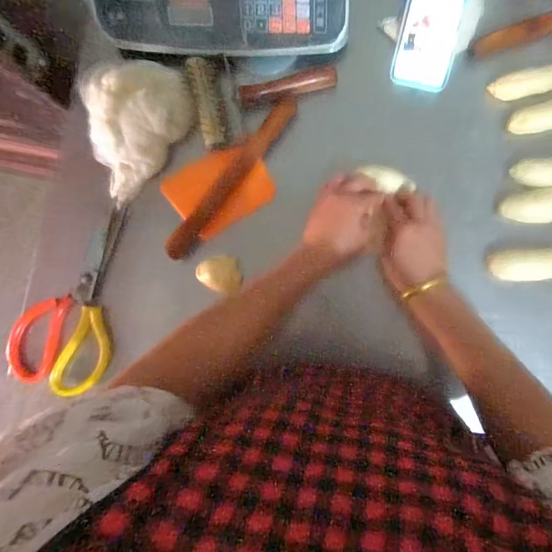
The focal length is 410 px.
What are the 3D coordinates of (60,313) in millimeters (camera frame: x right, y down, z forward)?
(-258, 40, 547)

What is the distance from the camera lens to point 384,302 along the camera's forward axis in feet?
1.36

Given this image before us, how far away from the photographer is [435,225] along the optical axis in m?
0.45

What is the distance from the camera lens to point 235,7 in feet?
1.59

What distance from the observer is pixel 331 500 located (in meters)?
0.21

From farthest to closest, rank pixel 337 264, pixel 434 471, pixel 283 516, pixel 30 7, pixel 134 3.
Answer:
1. pixel 30 7
2. pixel 134 3
3. pixel 337 264
4. pixel 434 471
5. pixel 283 516

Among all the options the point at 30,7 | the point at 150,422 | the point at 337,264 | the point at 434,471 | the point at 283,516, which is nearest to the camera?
the point at 283,516

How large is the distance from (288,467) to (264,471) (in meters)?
0.01

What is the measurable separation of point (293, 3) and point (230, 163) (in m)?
0.22

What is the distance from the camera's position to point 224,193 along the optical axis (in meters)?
0.52

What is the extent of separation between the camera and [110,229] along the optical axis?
536mm

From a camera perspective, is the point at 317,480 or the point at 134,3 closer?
the point at 317,480

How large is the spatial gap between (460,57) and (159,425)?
1.736ft

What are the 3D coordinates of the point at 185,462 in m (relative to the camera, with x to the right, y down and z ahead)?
(-0.043, 0.091, 0.224)

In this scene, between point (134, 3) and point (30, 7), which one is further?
point (30, 7)

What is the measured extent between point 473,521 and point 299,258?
0.898ft

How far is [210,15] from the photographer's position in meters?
0.49

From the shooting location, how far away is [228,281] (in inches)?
19.90

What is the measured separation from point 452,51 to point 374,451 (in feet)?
1.60

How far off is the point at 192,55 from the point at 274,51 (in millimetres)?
105

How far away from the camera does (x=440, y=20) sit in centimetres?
47.2

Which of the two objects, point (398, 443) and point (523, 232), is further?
point (523, 232)

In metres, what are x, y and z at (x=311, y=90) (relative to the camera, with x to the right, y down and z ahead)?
(0.046, -0.242, 0.498)
